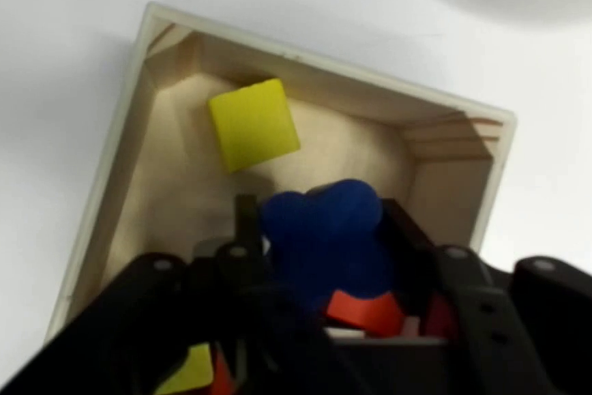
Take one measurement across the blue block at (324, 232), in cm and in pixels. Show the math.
Real span ~ 3.0 cm
Endpoints: (316, 190), (337, 290)
Span in pixels = sqrt((337 - 316)**2 + (290 - 190)**2) = 102 px
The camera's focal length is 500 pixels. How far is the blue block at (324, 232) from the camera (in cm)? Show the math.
Depth = focal length * real span / span in pixels = 500 * 3.0 / 102 = 14.7 cm
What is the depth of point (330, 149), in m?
0.226
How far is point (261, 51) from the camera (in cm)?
17.1
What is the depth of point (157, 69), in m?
0.184
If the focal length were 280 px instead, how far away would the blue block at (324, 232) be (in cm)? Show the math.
Depth = focal length * real span / span in pixels = 280 * 3.0 / 102 = 8.2 cm
